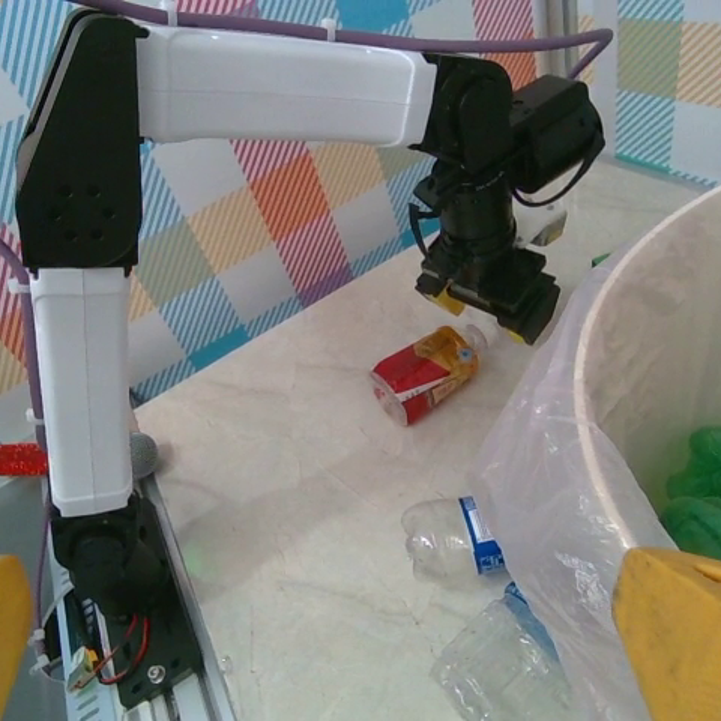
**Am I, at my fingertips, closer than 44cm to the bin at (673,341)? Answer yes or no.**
yes

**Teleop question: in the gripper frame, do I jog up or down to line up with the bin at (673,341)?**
down

